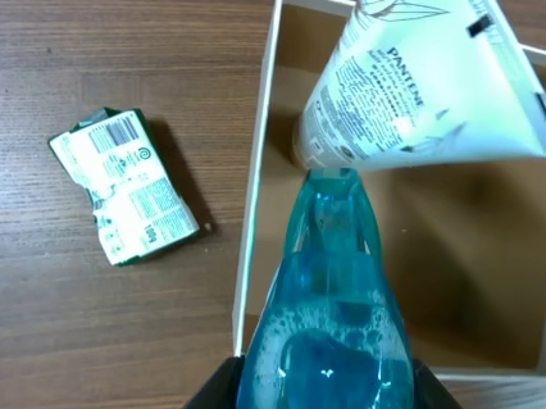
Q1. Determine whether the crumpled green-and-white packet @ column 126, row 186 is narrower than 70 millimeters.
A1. yep

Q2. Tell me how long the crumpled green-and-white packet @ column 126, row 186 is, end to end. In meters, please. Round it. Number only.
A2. 0.09

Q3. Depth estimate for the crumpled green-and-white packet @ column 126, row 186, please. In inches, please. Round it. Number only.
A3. 10

